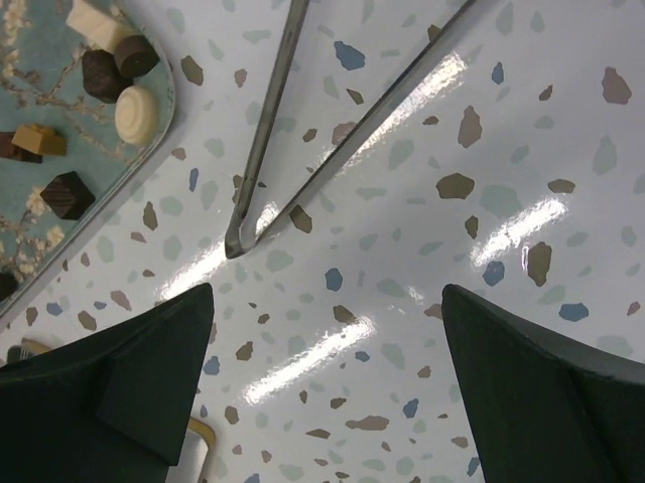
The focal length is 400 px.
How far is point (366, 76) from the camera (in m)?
0.233
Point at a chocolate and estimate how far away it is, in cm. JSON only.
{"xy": [66, 195], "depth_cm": 27.4}
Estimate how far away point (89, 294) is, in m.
0.313
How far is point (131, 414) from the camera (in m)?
0.089
